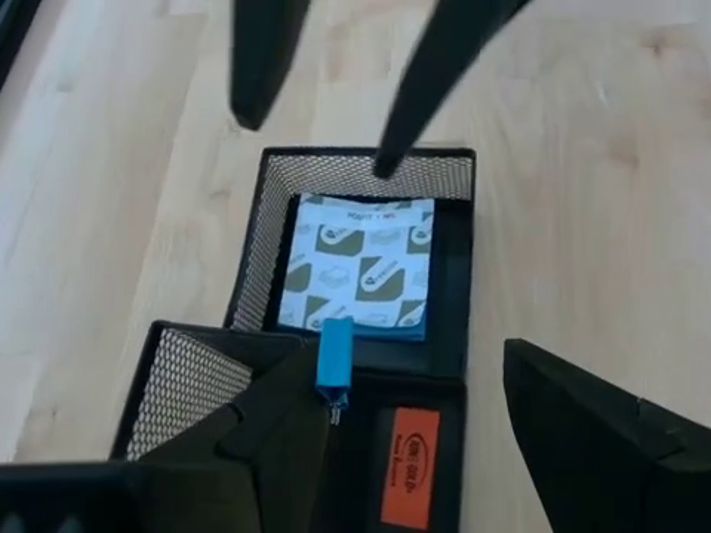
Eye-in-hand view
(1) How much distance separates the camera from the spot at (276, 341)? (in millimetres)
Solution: 157
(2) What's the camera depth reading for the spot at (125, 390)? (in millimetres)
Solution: 257
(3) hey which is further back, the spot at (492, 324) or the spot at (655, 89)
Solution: spot at (655, 89)
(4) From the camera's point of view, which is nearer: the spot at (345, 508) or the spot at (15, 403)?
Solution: spot at (345, 508)
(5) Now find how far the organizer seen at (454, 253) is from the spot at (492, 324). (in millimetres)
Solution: 42
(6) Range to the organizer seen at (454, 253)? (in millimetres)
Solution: 251
